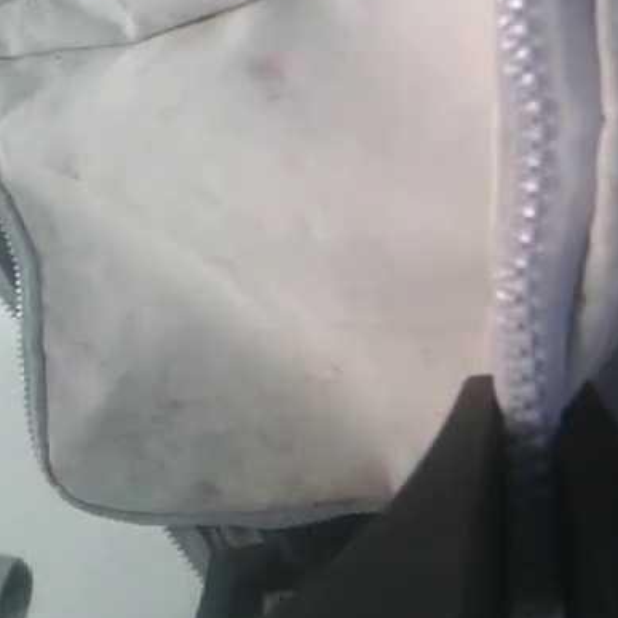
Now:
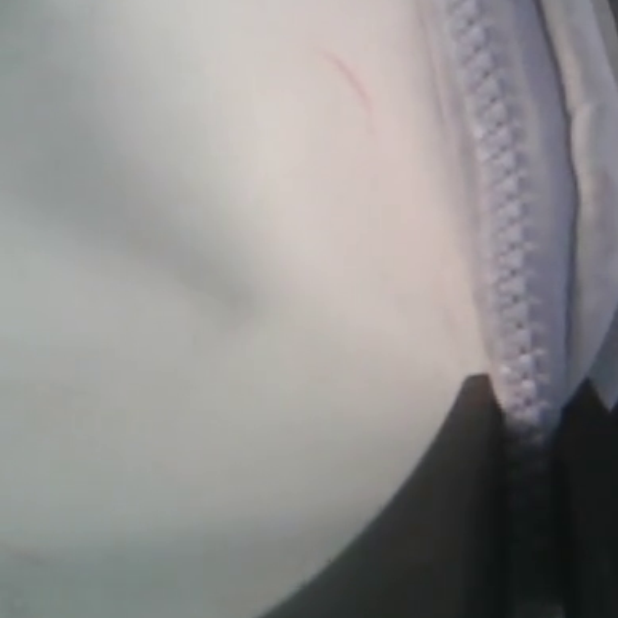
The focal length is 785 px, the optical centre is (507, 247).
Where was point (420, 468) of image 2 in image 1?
on the gripper
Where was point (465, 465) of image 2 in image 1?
on the gripper
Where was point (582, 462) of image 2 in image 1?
on the gripper
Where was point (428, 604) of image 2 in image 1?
on the gripper
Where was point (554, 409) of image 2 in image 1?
on the gripper
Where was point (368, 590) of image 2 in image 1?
on the gripper
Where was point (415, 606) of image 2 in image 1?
on the gripper
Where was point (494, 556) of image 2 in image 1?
on the gripper
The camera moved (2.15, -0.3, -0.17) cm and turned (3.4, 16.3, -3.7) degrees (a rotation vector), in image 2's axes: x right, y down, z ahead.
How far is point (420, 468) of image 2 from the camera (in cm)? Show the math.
In image 1: it moves with the camera, so can't triangulate
Estimated depth ≈ 9.1 cm
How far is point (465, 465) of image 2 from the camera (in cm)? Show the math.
In image 1: it moves with the camera, so can't triangulate
Estimated depth ≈ 9.0 cm
